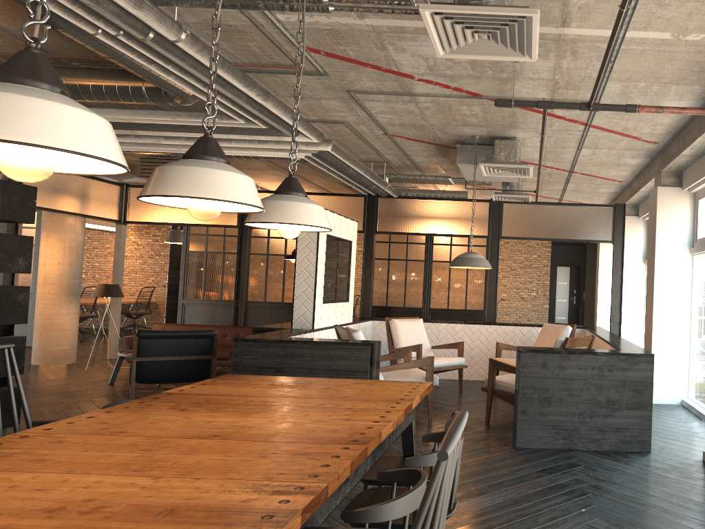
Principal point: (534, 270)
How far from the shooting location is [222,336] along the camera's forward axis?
8.25 meters

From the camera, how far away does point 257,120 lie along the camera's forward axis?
200 inches

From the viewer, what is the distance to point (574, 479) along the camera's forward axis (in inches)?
159

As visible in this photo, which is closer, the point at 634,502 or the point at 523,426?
the point at 634,502

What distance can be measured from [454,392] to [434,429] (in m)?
1.92

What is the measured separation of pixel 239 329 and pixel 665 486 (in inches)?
266

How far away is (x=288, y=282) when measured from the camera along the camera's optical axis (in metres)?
10.1

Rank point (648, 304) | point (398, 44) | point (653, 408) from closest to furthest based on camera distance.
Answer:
point (398, 44), point (653, 408), point (648, 304)

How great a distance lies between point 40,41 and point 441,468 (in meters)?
1.24

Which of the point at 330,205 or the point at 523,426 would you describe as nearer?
the point at 523,426

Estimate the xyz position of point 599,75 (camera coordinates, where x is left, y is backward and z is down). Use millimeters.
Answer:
(-426, -3781, -1286)

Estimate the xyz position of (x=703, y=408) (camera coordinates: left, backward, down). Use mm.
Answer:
(-1910, -6425, 1546)

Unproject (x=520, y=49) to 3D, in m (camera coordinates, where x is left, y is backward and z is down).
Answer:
(0.09, -3.36, -1.29)

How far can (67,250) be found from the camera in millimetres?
8182

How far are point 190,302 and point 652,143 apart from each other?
833cm

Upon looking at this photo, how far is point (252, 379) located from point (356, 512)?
181 centimetres

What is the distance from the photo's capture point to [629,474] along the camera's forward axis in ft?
13.8

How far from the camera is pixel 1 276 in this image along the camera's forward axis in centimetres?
696

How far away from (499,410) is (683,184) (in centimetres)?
352

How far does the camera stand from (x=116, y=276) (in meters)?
8.93

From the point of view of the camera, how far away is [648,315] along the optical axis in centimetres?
727

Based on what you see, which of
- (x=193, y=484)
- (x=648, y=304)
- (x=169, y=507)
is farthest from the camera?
(x=648, y=304)

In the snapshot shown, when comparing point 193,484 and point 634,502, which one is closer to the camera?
point 193,484
